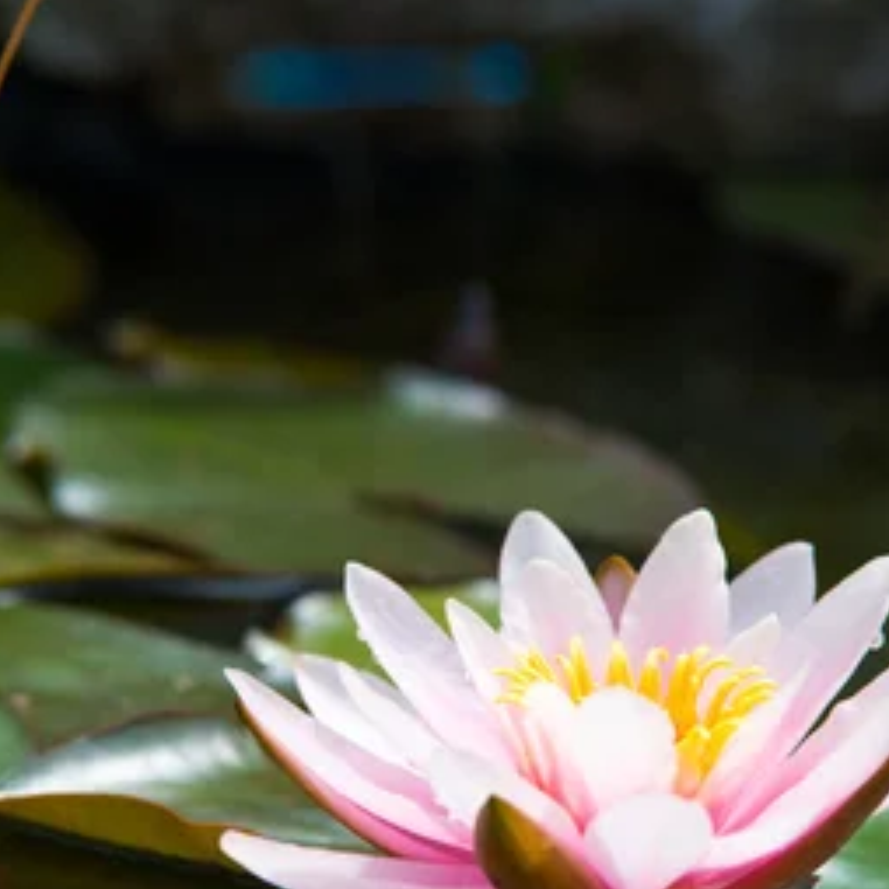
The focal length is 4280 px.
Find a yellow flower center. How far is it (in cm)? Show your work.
Location: (663, 684)
Endpoints: (502, 666), (757, 708)
Size in pixels = sqrt((757 - 502)**2 + (708 - 666)**2) = 258 px
True size ~ 4.0 cm
Distance from the camera = focal length * true size / size in pixels = 4280 * 4.0 / 258 = 66.4 cm
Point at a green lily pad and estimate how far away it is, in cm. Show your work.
Location: (334, 470)
Endpoints: (12, 449), (691, 491)
Size in pixels = sqrt((691 - 12)**2 + (491 - 449)**2) = 680 px
True size ~ 14.6 cm
Distance from the camera = focal length * true size / size in pixels = 4280 * 14.6 / 680 = 91.9 cm
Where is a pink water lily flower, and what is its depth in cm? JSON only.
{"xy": [610, 750], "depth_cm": 63.3}
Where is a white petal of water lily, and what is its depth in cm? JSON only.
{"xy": [362, 880], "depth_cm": 65.6}
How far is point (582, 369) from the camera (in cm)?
107.0
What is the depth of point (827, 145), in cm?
125.9
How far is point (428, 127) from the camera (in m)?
1.27
